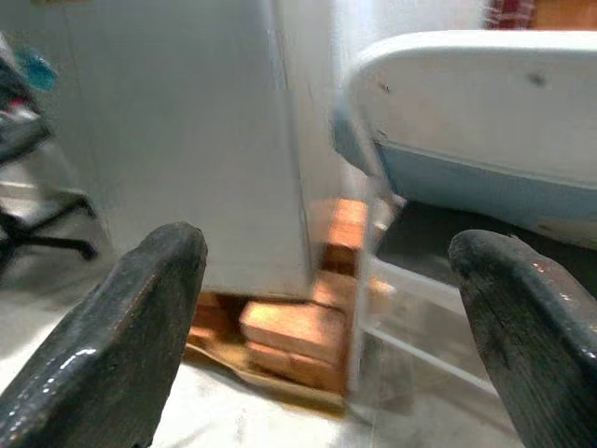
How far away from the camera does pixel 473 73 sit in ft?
1.08

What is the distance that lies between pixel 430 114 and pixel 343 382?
0.63 metres

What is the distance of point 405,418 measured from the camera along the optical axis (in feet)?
2.64

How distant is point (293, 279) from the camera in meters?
0.78

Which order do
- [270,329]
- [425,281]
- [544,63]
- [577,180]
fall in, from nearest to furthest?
[544,63], [577,180], [425,281], [270,329]

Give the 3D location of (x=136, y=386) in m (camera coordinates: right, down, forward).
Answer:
(-0.028, 0.029, 0.065)

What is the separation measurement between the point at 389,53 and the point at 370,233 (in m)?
0.34

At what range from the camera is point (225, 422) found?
829 millimetres

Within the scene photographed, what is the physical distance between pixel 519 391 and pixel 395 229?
0.59m

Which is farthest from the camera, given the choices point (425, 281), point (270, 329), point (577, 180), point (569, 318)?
point (270, 329)

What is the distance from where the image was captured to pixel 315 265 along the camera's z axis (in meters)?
0.83

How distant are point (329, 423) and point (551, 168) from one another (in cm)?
67.6

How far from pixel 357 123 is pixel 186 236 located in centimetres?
43.9

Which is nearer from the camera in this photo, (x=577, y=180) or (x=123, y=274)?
(x=123, y=274)

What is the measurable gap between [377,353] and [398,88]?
71.3cm

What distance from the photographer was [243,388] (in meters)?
0.88

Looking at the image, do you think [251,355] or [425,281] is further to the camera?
[251,355]

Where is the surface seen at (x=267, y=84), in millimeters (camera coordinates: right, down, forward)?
(-41, -192, 524)

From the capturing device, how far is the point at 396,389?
2.797 ft

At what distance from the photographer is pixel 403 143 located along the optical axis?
49.0 cm

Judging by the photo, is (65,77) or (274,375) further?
(274,375)

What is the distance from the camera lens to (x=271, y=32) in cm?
48.0

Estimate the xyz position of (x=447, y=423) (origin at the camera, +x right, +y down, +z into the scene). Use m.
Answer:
(0.325, 0.434, 0.796)
